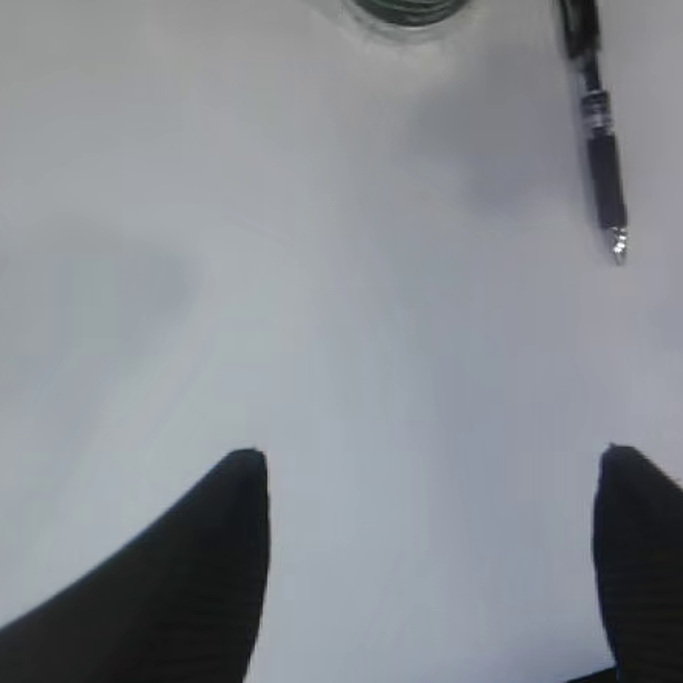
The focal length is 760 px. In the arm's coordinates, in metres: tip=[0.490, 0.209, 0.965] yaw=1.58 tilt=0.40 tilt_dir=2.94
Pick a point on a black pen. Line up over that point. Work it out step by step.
Black pen: pixel (581, 45)
Going straight down, the gripper lands at: (384, 391)
Error right in the picture ≈ 0.080 m
Error up in the picture ≈ 0.143 m
Picture right, in the arm's axes = (cos(yaw), sin(yaw)) = (cos(1.58), sin(1.58)) = (-0.009, 1.000)
Picture up, in the arm's axes = (-sin(yaw), cos(yaw)) = (-1.000, -0.009)
Move = error right · picture right + error up · picture up = 0.080 · (-0.009, 1.000) + 0.143 · (-1.000, -0.009) = (-0.144, 0.079) m
Target = tip + move = (0.490, 0.209) + (-0.144, 0.079) = (0.346, 0.288) m
Distance to move = √((-0.144)² + 0.079²) = 0.164 m
Lined up before moving (within 0.02 m)? 0.164 ≥ 0.02, so no
